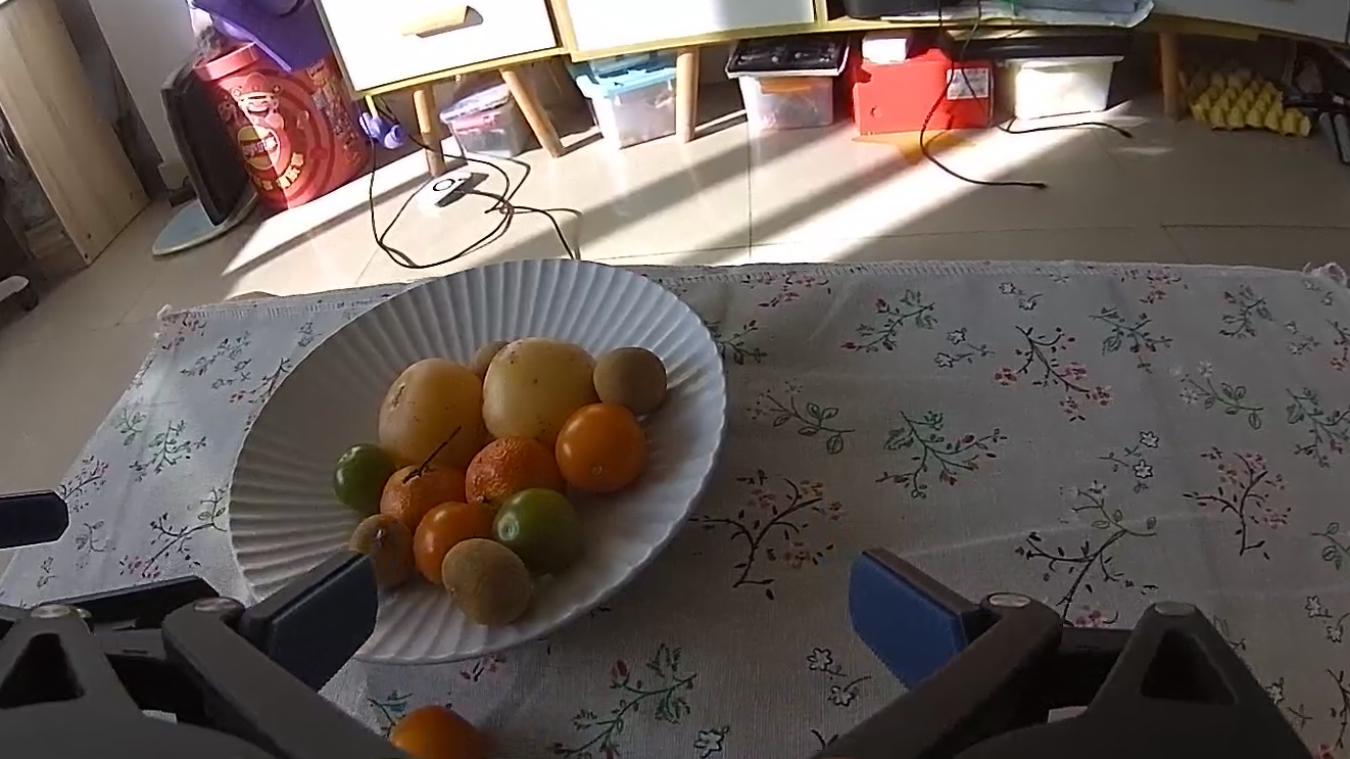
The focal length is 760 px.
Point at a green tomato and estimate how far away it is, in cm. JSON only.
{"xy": [536, 524], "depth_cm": 23.1}
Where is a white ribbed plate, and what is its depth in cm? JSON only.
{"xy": [287, 519], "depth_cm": 27.7}
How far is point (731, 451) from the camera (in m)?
0.29
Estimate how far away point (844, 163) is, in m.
1.02
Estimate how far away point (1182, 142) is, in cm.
90.3
